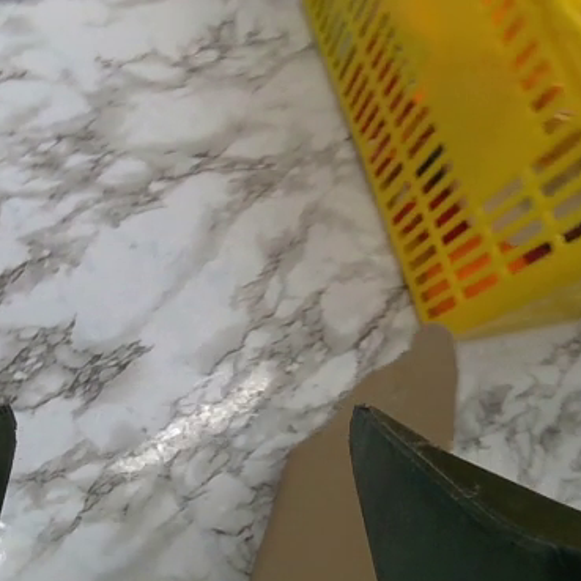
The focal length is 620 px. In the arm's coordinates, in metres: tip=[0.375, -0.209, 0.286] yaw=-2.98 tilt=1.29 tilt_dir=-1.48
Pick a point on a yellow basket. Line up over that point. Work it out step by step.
Yellow basket: pixel (536, 200)
Going straight down, the gripper lands at: (91, 535)
Error right in the picture: about 0.235 m
Error up in the picture: about 0.179 m
Picture right, in the arm's axes = (cos(yaw), sin(yaw)) = (cos(-2.98), sin(-2.98)) = (-0.987, -0.161)
Picture up, in the arm's axes = (-sin(yaw), cos(yaw)) = (0.161, -0.987)
Move = error right * picture right + error up * picture up = 0.235 * (-0.987, -0.161) + 0.179 * (0.161, -0.987) = (-0.203, -0.215) m
New position = tip + move = (0.375, -0.209) + (-0.203, -0.215) = (0.172, -0.424) m
Length of the move = sqrt((-0.203)^2 + (-0.215)^2) = 0.296 m
Lined up before the move (within 0.02 m)? 0.296 >= 0.02, so no
